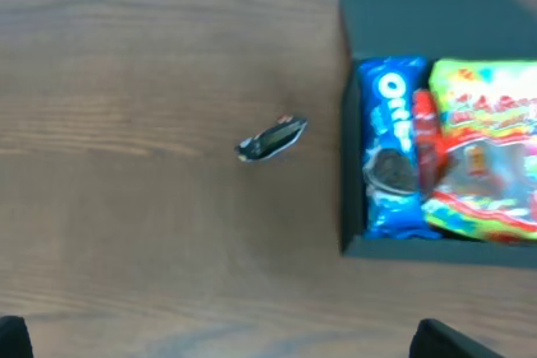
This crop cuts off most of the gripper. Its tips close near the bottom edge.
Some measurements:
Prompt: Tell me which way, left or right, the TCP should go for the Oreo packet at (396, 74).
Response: Right

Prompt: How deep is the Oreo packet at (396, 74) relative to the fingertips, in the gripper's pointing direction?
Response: Approx. 0.313 m

